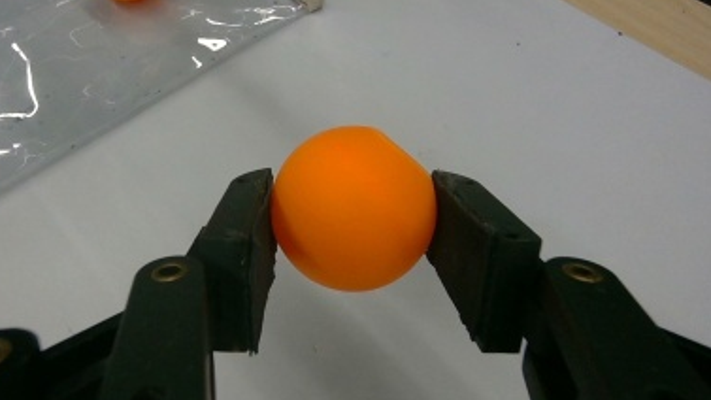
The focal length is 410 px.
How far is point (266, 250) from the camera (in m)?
0.083
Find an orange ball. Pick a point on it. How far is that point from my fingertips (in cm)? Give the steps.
Where the fingertips would meet: at (350, 202), depth ~ 11.2 cm
Orange ball: at (353, 193), depth ~ 7.4 cm
Forward = object depth - fingertip depth = 7.4 - 11.2 = -3.8 cm
Right of the fingertips ~ -0.2 cm
Down from the fingertips ~ -0.4 cm
Distance = sqrt(forward**2 + right**2 + down**2) = sqrt((-3.8)**2 + (-0.2)**2 + (-0.4)**2) = 3.8 cm
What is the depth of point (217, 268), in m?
0.070
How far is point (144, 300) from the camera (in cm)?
6.1
